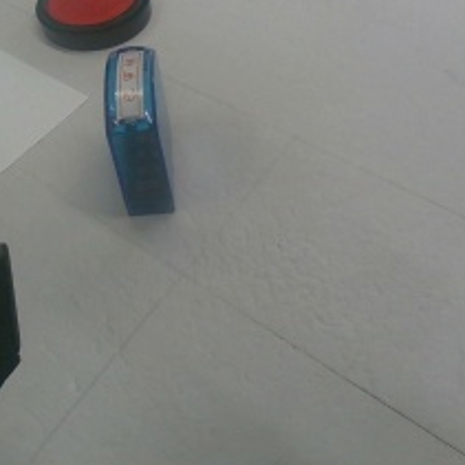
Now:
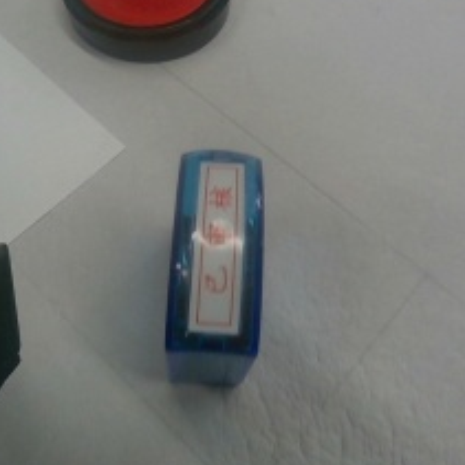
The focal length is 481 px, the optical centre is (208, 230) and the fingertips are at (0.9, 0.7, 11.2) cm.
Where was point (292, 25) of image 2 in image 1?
[195, 13]
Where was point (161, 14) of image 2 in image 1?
[103, 15]
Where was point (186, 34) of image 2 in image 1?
[122, 25]
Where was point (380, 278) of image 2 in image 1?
[263, 143]
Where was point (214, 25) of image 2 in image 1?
[141, 18]
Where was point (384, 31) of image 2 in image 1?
[256, 10]
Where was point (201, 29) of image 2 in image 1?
[132, 21]
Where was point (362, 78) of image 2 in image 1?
[244, 37]
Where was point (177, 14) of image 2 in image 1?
[114, 13]
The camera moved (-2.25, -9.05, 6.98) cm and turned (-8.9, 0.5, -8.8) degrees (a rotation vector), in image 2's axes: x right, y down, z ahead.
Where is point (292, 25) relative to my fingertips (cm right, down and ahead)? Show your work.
Match in image 1: (195, 13)
Lens distortion: small
Corrected for the turn = (195, 13) rotated by (8.9, -0.5, 8.8) degrees = (232, -84)
Parallax in y = -84 - 25 = -109 px
Pixels from centre = -84 - 230 = -314 px
Depth = (focal length * move down - pixels from centre * move ahead) / parallax = (481 * (-9.05) - (-314) * 6.98) / (-109) = (-4353.05 - (-2191.72)) / (-109) = -2161.33 / (-109) = 19.8 cm
Right of the camera = (x - centre x) * depth / focal length = (292 - 208) * 19.8 / 481 = 3.5 cm
Down from the camera = (y - centre y) * depth / focal length = (25 - 230) * 19.8 / 481 = -8.4 cm
Offset = (right, down, depth) - fingertips = (3.5, -8.4, 19.8) - (0.9, 0.7, 11.2) = (2.6, -9.1, 8.6) cm
Is that point where the fingertips would close? no
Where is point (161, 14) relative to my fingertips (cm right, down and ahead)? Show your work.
Match in image 1: (103, 15)
Lens distortion: small
Corrected for the turn = (103, 15) rotated by (8.9, -0.5, 8.8) degrees = (132, -98)
Parallax in y = -98 - 14 = -112 px
Pixels from centre = -98 - 230 = -328 px
Depth = (focal length * move down - pixels from centre * move ahead) / parallax = (481 * (-9.05) - (-328) * 6.98) / (-112) = (-4353.05 - (-2289.44)) / (-112) = -2063.61 / (-112) = 18.4 cm
Right of the camera = (x - centre x) * depth / focal length = (161 - 208) * 18.4 / 481 = -1.8 cm
Down from the camera = (y - centre y) * depth / focal length = (14 - 230) * 18.4 / 481 = -8.3 cm
Offset = (right, down, depth) - fingertips = (-1.8, -8.3, 18.4) - (0.9, 0.7, 11.2) = (-2.7, -9.0, 7.2) cm
Is that point where the fingertips would close? no
